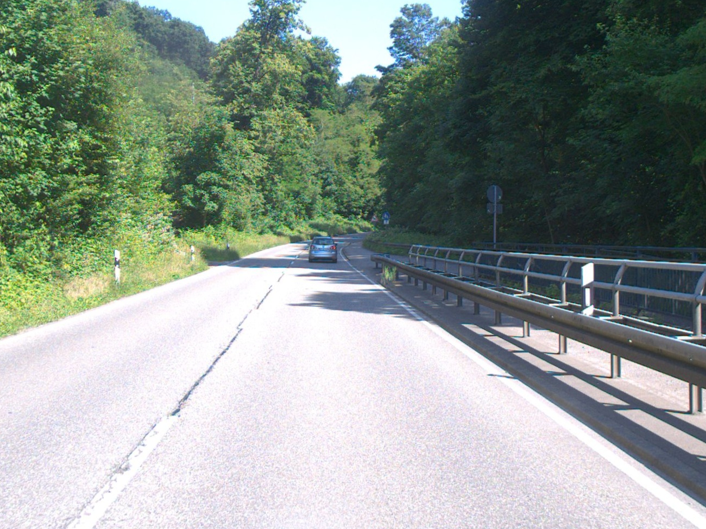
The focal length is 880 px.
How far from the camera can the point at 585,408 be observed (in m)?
7.90

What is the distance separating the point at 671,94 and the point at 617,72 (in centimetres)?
352

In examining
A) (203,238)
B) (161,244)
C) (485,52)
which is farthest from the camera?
(203,238)

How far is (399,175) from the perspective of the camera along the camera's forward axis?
7997 centimetres

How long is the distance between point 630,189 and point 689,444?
2510 centimetres

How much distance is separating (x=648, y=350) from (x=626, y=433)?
1.14m

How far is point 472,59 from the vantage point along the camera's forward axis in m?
42.6

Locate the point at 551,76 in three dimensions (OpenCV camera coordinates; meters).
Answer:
(8.40, -7.59, 37.22)

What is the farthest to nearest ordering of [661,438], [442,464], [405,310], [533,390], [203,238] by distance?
[203,238]
[405,310]
[533,390]
[661,438]
[442,464]

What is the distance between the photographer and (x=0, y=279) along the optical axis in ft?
60.2

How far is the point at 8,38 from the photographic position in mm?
17799

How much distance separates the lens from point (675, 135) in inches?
982

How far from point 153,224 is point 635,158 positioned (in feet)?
81.6

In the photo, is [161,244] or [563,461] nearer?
[563,461]

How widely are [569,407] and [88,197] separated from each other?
20.0 meters

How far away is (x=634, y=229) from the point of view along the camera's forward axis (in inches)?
1267

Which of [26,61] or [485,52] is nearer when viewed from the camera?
[26,61]

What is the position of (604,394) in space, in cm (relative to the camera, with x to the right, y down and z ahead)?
(239, 118, 847)

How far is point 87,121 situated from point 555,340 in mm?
15195

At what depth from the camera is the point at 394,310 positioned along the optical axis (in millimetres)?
19387

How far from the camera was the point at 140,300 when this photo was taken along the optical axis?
21.6 m

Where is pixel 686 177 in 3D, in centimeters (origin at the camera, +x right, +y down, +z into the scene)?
(997, -249, 2650)

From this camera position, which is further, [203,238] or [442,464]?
[203,238]
